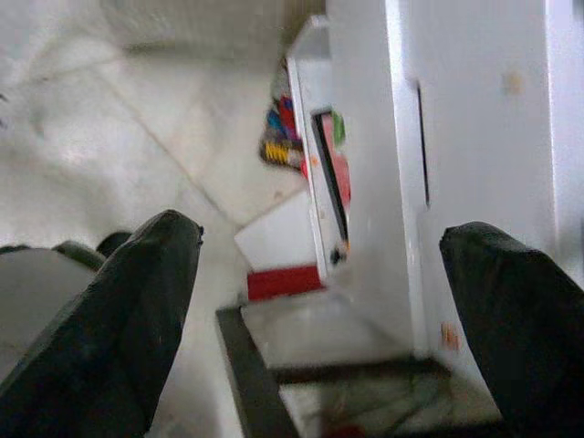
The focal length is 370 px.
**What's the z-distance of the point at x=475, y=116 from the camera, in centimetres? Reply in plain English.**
From where the picture was taken, the point at x=475, y=116 is about 23.4 cm away.

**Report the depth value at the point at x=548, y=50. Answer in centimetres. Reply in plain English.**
The distance between the lens and the point at x=548, y=50 is 18.3 cm.

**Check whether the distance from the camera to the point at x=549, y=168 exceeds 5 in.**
Yes.

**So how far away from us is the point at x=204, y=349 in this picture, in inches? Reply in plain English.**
The depth of the point at x=204, y=349 is 25.0 in.

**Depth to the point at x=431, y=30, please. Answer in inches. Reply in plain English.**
The camera is separated from the point at x=431, y=30 by 10.2 in.

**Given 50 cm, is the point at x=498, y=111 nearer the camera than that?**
Yes.

